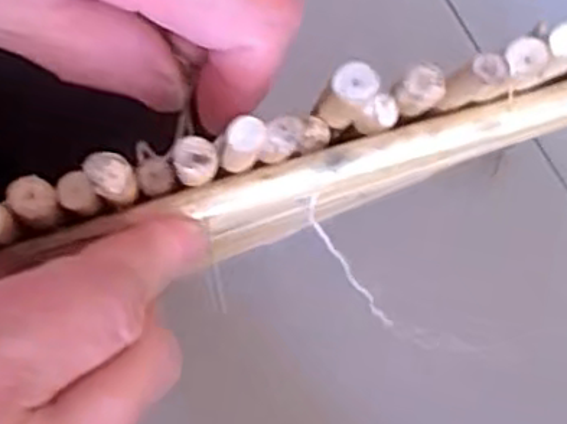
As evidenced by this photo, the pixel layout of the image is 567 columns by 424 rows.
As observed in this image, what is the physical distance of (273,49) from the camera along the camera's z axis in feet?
0.644

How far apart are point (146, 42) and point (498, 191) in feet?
1.752

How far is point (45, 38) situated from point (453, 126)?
3.71 inches

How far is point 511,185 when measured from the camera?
0.708 m

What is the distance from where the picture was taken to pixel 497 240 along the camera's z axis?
0.700 m

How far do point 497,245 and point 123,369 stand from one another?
55.4 centimetres

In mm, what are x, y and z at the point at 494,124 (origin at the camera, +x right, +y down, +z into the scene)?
(51, -21, 220)

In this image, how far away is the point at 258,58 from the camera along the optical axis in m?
0.197

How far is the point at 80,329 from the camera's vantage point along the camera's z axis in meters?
0.170

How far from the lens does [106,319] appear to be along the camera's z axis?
176 mm

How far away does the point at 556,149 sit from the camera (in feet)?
2.354

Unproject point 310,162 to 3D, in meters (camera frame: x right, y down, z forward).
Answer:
(0.007, -0.012, 0.217)

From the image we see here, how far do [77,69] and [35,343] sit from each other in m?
0.073

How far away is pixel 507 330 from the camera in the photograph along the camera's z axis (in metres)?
0.677

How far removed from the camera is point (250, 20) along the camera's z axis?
18.9 cm

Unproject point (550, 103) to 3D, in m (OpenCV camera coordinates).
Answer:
(0.065, -0.027, 0.222)
